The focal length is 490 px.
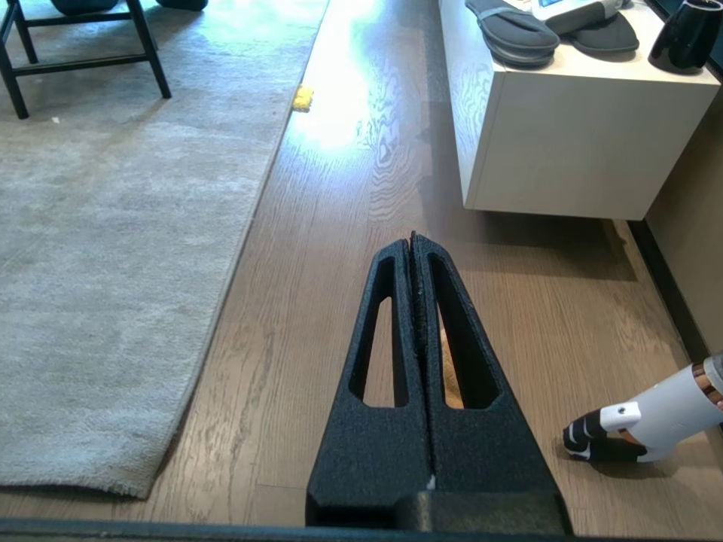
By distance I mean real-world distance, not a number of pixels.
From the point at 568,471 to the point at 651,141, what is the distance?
601 millimetres

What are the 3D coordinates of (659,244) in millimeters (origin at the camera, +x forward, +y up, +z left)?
(1009, 58, -632)

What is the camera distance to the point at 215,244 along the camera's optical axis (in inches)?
41.31

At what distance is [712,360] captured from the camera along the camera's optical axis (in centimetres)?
59.4

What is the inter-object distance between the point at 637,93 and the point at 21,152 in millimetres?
1424

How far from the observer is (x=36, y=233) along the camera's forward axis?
105.1cm

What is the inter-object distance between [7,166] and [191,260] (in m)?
0.615

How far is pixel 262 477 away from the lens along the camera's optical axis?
28.41 inches

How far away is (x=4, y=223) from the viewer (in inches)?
42.14

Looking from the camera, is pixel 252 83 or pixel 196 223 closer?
pixel 196 223

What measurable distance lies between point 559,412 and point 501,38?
0.635m

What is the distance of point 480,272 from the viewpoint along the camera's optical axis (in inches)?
40.54

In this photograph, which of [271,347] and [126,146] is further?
[126,146]

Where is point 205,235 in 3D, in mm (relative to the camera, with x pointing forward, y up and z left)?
(1070, 80, 346)

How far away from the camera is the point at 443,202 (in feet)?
3.900

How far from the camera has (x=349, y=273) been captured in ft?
3.328

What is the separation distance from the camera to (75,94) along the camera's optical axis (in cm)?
147.4

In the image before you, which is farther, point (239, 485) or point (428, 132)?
point (428, 132)

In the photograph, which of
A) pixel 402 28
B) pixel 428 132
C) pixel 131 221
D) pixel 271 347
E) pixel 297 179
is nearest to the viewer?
pixel 271 347

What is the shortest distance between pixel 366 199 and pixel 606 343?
0.619 m

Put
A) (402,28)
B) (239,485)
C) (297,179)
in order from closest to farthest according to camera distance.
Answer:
1. (239,485)
2. (297,179)
3. (402,28)

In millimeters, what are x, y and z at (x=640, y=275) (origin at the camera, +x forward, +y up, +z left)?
(1045, -8, -612)

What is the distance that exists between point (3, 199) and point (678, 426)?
1404 millimetres
